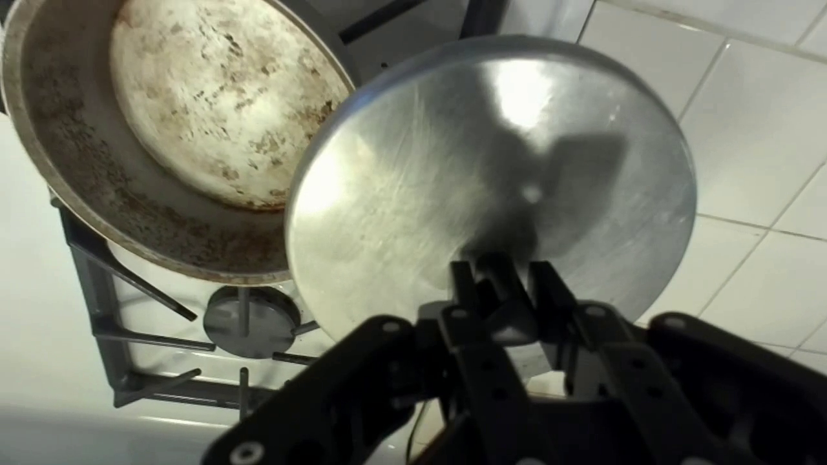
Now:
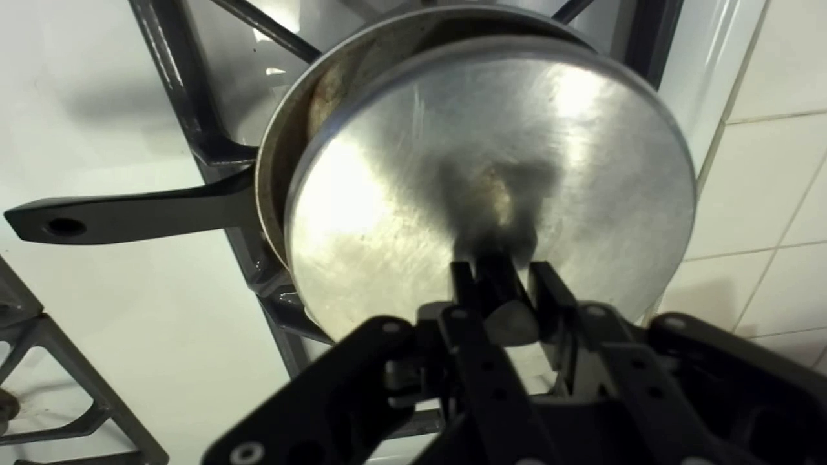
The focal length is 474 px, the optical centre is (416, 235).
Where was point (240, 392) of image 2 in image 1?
[35, 310]
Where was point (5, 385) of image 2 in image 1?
out of view
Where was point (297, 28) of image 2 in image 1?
out of view
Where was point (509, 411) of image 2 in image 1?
on the gripper
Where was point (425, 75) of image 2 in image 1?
moved
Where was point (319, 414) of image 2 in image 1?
on the gripper
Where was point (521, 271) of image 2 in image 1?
moved
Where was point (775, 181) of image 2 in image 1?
hidden
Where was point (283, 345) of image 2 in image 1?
[83, 269]
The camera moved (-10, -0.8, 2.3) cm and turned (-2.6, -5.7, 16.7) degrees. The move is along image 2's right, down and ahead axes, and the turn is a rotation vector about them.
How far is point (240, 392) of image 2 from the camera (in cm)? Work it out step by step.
Same point in image 1: (35, 310)
Lens distortion: small
With the camera's turn undone = (35, 310) rotated by (2.6, 5.7, -16.7) degrees = (141, 376)
Disparity in x = 141 - 240 = -99 px
Pixels from centre = 141 - 416 = -275 px
Depth = (focal length * move right - pixels from centre * move ahead) / disparity = (474 * (-10) - (-275) * 2.3) / (-99) = (-4740 - (-632.5)) / (-99) = -4107.5 / (-99) = 41.5 cm
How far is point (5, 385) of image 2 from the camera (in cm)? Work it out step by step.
Same point in image 1: out of view, so can't triangulate
Depth ~ 39.9 cm
